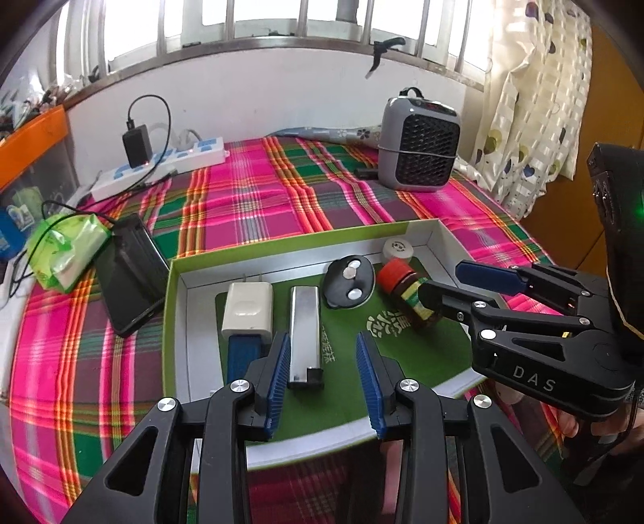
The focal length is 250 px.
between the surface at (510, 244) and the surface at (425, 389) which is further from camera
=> the surface at (510, 244)
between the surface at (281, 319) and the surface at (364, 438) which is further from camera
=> the surface at (281, 319)
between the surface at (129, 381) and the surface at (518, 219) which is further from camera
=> the surface at (518, 219)
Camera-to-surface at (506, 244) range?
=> 267 mm
